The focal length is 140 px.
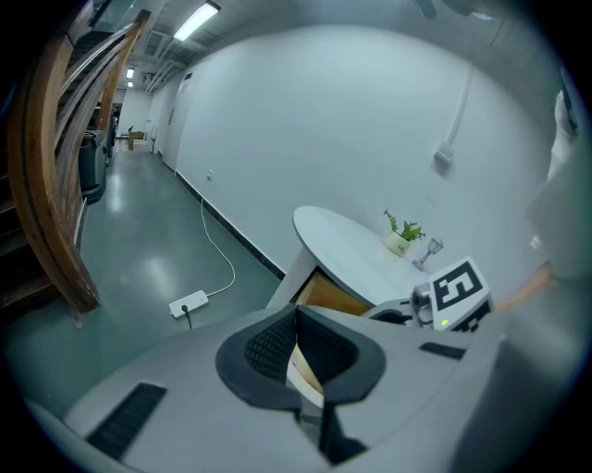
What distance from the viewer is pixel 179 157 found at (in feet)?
5.784

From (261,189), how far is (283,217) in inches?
11.91

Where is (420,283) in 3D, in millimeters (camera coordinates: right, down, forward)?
(485, 186, 425)

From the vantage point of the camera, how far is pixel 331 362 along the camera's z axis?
6.6 centimetres

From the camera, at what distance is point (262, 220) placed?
3.768ft

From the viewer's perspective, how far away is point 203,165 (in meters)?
1.443

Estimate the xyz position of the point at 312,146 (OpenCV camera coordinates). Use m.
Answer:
(0.102, -0.575, 0.803)

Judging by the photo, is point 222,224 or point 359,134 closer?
point 359,134

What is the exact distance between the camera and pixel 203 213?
1472mm

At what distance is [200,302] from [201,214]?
1121 millimetres

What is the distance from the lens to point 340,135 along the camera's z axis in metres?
0.704

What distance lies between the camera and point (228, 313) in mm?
760

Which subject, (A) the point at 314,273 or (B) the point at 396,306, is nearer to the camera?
(B) the point at 396,306

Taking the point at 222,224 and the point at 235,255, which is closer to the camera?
the point at 235,255

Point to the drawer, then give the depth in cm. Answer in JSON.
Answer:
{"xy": [335, 295], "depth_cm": 42.0}

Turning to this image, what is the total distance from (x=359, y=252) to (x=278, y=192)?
786 mm

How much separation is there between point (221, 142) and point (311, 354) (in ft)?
5.675

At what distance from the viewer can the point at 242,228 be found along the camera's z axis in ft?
4.267
